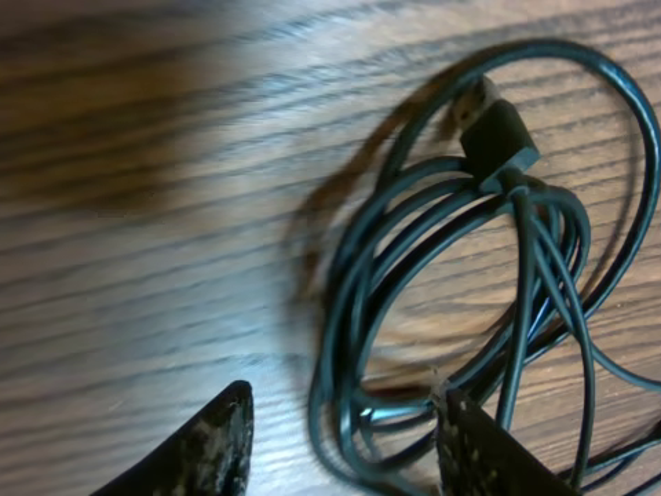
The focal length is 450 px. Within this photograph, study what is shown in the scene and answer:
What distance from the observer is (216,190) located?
11.6cm

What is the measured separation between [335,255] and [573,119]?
0.09 meters

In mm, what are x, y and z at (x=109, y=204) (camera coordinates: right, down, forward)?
(-53, -10, 110)

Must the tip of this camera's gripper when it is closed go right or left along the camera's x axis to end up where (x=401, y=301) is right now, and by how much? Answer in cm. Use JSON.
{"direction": "right", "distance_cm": 1.9}

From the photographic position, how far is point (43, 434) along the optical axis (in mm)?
130

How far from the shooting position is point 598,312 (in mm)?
174

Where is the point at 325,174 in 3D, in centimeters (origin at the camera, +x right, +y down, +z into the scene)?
(-0.1, -2.0, 12.2)

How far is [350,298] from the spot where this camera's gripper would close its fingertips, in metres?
0.04

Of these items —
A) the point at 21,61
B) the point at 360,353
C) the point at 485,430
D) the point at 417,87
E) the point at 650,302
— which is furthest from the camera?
the point at 650,302

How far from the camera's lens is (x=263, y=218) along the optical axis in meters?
0.12

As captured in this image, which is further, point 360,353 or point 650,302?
point 650,302

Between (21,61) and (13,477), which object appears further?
(13,477)

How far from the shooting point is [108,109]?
4.02 inches

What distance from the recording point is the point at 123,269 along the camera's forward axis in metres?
0.12

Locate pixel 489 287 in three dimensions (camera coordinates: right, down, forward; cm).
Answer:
(5.6, 1.4, 15.3)

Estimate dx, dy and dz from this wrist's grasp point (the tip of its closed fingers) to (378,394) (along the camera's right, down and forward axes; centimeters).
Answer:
(1.3, 1.9, 6.4)

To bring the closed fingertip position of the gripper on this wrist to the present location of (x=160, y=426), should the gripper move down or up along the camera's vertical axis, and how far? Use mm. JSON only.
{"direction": "down", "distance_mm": 21}

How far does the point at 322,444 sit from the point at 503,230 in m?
0.10

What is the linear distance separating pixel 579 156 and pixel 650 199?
36mm

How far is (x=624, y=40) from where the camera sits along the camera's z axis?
12.9cm

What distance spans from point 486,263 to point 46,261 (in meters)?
0.13

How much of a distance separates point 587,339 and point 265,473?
4.97 inches

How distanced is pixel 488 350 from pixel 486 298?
0.02 m

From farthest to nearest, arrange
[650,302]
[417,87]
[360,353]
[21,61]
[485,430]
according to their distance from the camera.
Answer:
[650,302] → [360,353] → [417,87] → [21,61] → [485,430]

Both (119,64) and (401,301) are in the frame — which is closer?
(119,64)

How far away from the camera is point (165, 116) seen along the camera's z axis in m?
0.11

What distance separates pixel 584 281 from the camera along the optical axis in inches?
6.52
